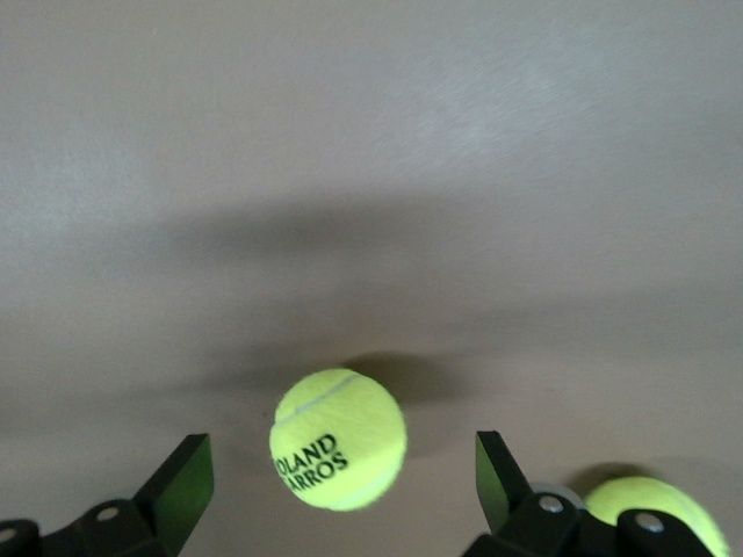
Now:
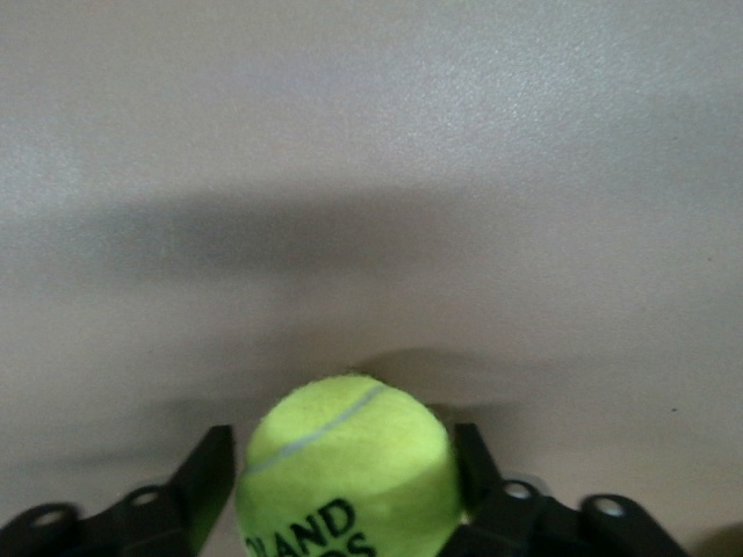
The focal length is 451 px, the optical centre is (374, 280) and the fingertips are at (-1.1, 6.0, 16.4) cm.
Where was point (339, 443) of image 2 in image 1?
[328, 405]
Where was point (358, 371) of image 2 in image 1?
[347, 363]
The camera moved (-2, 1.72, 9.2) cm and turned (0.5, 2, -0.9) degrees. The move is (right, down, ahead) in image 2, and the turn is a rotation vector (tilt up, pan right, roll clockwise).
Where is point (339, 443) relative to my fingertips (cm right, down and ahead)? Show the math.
Match in image 1: (328, 405)
Lens distortion: small
Corrected for the turn = (328, 405) rotated by (-0.5, -2, 0.9) degrees = (310, 409)
Parallax in y = 409 − 443 = -34 px
Pixels from centre = 409 − 280 = 129 px
Depth = (focal length × move down − pixels from centre × move ahead) / parallax = (451 × 1.72 − 129 × 9.2) / (-34) = (775.72 − 1186.8) / (-34) = -411.08 / (-34) = 12.1 cm
Right of the camera = (x − centre x) × depth / focal length = (339 − 374) × 12.1 / 451 = -0.9 cm
Down from the camera = (y − centre y) × depth / focal length = (443 − 280) × 12.1 / 451 = 4.4 cm
Offset = (right, down, depth) − fingertips = (-0.9, 4.4, 12.1) − (-1.1, 6.0, 16.4) = (0.2, -1.6, -4.3) cm
Is that point where the fingertips would close? no
